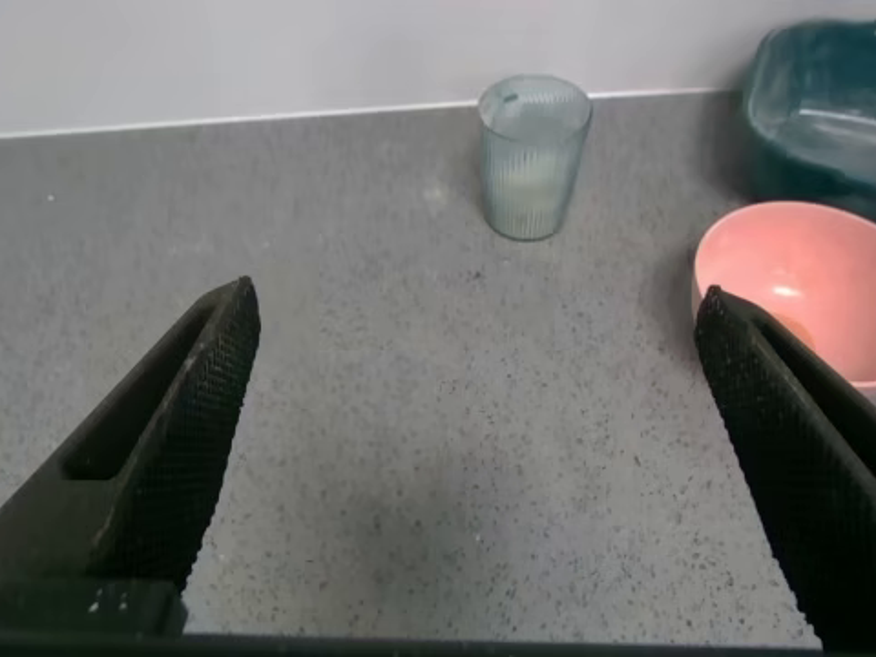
the cup width, estimated (metres) = 0.072
Euclidean the cup at (533, 156)–the pink bowl at (822, 314) (metres) = 0.234
the cup range from camera (metres) = 0.418
